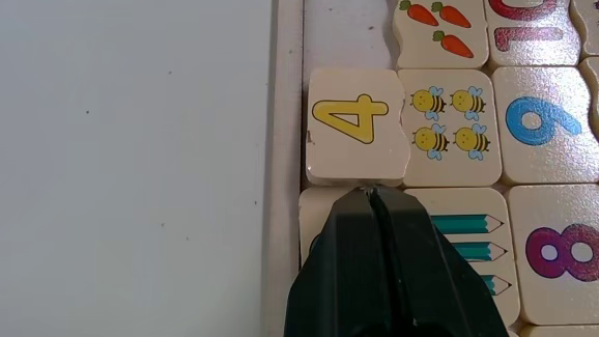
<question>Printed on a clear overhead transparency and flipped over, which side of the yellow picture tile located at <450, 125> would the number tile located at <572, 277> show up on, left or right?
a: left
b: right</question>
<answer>a</answer>
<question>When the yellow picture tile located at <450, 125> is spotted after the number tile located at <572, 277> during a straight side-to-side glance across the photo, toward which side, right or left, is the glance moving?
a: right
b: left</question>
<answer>b</answer>
